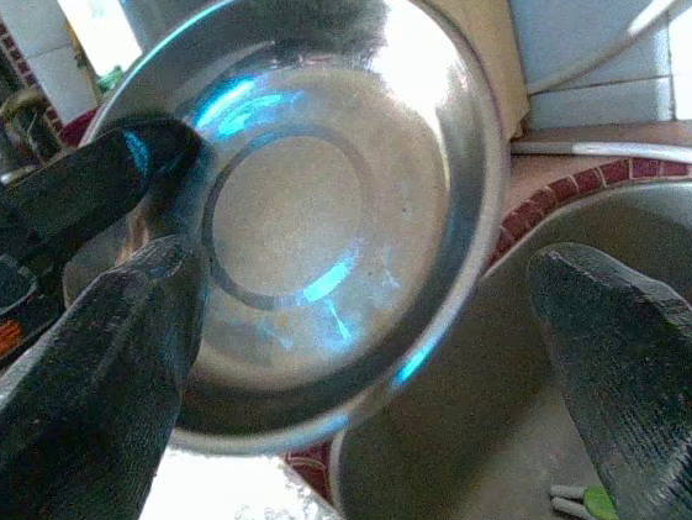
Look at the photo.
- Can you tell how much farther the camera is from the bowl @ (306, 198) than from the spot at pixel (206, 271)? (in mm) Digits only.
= 84
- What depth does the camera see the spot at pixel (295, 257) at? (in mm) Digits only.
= 177
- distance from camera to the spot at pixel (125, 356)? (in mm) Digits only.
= 64
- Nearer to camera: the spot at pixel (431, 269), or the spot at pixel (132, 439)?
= spot at pixel (132, 439)
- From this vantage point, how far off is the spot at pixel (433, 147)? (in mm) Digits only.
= 164
